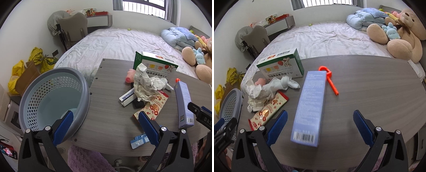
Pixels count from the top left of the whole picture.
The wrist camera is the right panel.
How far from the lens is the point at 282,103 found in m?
0.174

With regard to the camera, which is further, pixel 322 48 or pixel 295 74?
pixel 322 48

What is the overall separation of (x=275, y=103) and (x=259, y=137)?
0.140m

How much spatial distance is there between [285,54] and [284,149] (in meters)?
0.208

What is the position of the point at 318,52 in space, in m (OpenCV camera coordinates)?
(-0.011, -0.231, 0.457)

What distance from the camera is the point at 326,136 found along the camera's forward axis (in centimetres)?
13.3

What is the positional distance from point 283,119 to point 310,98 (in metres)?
0.063

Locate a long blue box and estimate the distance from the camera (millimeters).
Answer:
(310, 105), 137 millimeters

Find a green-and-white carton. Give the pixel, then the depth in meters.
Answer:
(282,65), 0.182 meters

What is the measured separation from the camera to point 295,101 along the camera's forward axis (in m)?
0.183

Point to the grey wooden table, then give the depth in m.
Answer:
[373, 86], 0.178 m

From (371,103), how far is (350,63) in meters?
0.139

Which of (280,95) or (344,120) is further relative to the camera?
(280,95)

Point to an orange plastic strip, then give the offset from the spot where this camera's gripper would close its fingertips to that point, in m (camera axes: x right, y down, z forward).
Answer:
(330, 82), offset (0.023, -0.056, 0.062)

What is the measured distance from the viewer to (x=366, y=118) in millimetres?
140

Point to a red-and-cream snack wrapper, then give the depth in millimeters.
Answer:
[269, 110], 164 millimeters

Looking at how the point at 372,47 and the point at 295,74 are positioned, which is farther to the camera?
the point at 372,47

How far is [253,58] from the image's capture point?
1217 millimetres

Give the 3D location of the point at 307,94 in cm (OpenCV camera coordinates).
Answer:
(-2.4, 0.7, 15.2)

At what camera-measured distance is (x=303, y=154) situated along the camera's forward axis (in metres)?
0.116

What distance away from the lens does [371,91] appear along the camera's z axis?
0.171 metres

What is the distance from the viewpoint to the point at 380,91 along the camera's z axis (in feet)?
0.548

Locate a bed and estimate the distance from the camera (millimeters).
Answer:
(326, 39), 563 millimeters
